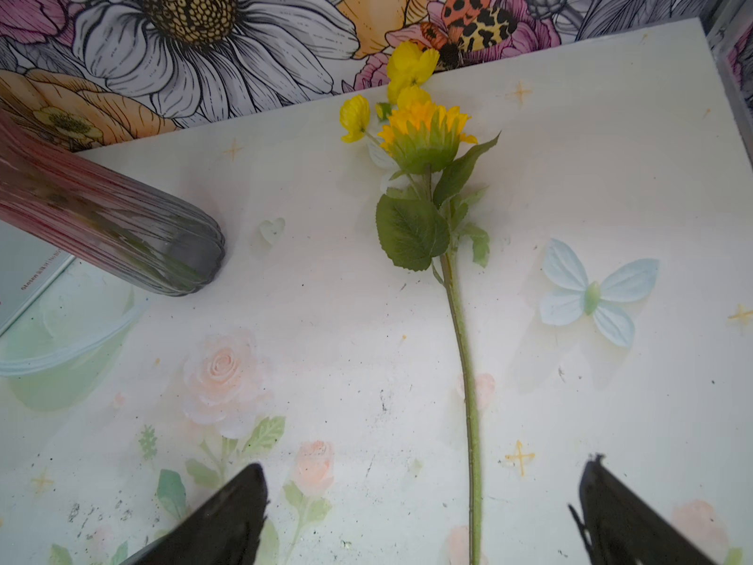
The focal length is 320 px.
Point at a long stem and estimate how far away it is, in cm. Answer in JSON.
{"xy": [450, 275], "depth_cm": 33.0}
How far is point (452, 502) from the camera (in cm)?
28.4
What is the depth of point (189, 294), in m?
0.385
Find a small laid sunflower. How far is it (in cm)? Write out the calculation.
Location: (421, 136)
Edge pixels: (395, 160), (458, 107)
Span in pixels = √((458 − 395)² + (160 − 107)²) = 82 px
Actual span ≈ 7.4 cm
Depth = focal length × actual span / span in pixels = 320 × 7.4 / 82 = 28.9 cm
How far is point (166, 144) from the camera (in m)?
0.448
